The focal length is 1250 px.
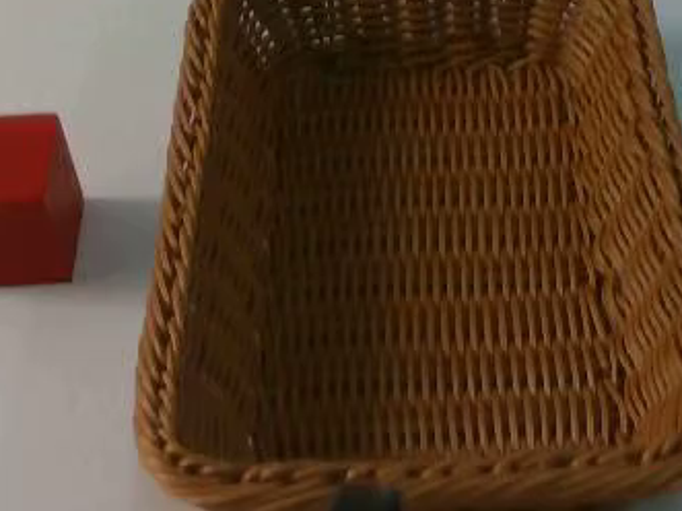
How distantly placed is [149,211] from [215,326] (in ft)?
0.377

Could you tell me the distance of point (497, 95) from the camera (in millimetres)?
589

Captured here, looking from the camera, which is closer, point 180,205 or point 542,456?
point 542,456

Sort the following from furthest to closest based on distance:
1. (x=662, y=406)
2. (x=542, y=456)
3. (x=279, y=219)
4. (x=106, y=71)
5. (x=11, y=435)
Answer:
(x=106, y=71), (x=279, y=219), (x=11, y=435), (x=662, y=406), (x=542, y=456)

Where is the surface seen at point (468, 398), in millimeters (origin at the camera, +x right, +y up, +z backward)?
(48, -55, -475)

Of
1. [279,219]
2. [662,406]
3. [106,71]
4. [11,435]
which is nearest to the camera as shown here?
[662,406]

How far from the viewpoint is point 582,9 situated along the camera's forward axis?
1.869ft

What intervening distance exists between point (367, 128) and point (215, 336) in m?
0.160

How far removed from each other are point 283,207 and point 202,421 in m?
0.143

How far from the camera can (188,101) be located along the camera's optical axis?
510 millimetres

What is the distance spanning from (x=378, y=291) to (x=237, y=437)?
0.093 metres

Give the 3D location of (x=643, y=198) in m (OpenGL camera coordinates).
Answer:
(0.118, 0.022, -0.481)

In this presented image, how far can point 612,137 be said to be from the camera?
52.1 cm

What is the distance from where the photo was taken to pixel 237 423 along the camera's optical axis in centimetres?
46.0

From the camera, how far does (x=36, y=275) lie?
1.741 feet

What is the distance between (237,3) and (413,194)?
11.7 centimetres

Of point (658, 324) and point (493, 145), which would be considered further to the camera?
point (493, 145)

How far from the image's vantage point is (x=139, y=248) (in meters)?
0.545

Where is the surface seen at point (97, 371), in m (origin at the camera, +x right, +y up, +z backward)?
(-0.094, -0.045, -0.502)

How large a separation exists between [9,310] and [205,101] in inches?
4.61

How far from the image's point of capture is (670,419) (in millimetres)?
415

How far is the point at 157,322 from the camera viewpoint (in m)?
0.434

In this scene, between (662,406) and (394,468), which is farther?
(662,406)
